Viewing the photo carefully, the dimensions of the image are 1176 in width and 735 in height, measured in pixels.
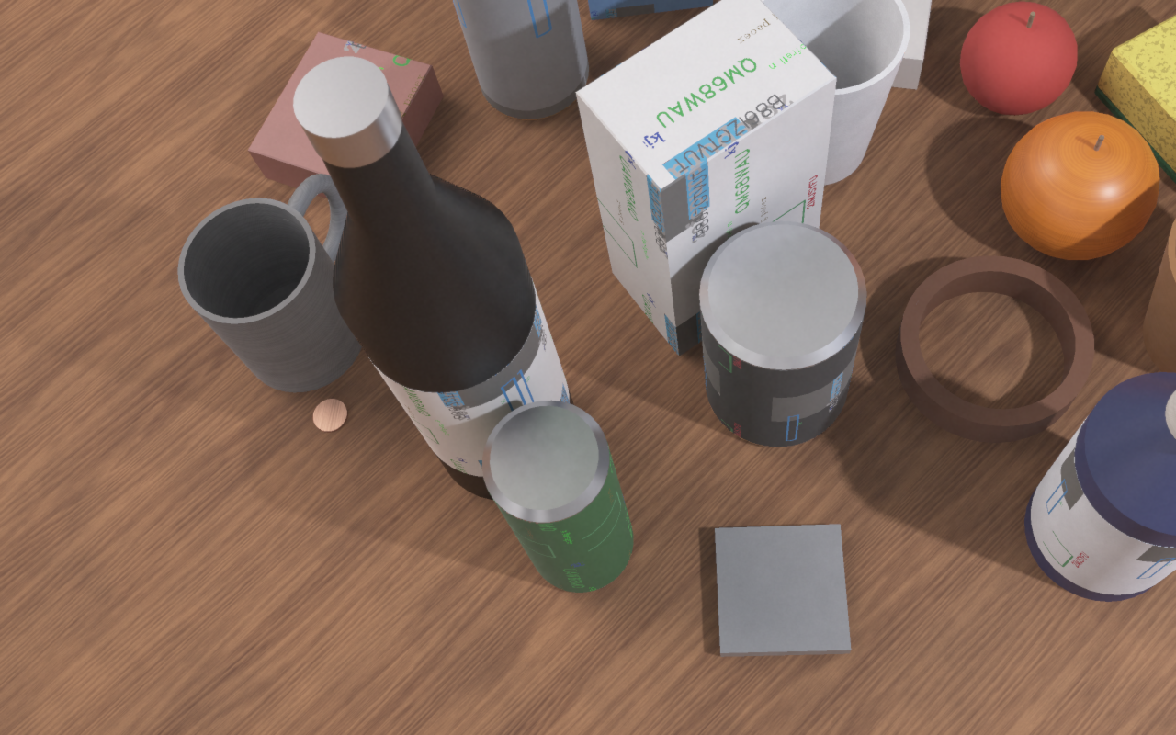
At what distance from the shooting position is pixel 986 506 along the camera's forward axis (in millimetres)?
613

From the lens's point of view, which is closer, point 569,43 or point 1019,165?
point 1019,165

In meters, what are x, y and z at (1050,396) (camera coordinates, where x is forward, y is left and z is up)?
(0.607, -0.226, -0.014)

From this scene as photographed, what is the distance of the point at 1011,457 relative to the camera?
62.1 centimetres

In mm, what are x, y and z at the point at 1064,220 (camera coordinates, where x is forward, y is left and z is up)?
(611, -235, 73)

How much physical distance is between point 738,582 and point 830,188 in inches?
9.14

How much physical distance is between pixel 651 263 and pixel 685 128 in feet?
0.298

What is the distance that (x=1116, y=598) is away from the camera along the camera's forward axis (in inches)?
22.95

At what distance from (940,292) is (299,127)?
1.210ft

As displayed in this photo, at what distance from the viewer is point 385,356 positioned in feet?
1.577

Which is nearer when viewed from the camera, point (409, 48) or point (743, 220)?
point (743, 220)

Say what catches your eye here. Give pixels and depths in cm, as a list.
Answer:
- mug [260, 275]: 68.4 cm
- bottle [426, 274]: 44.6 cm

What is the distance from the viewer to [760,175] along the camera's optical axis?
0.551m

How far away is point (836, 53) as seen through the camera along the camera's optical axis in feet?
2.212

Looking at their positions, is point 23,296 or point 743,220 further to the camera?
point 23,296

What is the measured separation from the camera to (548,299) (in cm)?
68.5

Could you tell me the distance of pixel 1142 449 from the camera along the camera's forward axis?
0.476 meters

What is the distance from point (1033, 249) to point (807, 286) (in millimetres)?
184
